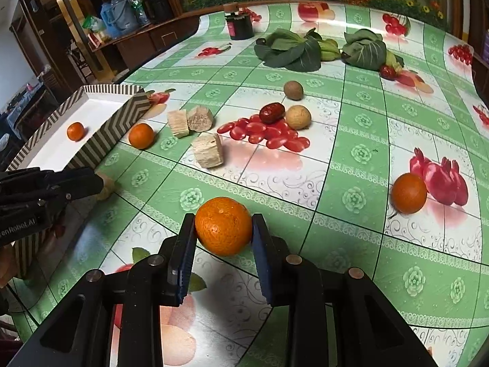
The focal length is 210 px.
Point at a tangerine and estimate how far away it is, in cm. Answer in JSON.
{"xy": [223, 226], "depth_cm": 10.1}
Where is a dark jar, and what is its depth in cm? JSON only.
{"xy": [239, 25], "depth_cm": 37.8}
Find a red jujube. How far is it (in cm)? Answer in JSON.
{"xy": [272, 112], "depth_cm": 19.7}
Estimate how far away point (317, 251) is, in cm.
12.1
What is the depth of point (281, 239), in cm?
9.2
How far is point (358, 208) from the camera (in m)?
0.129
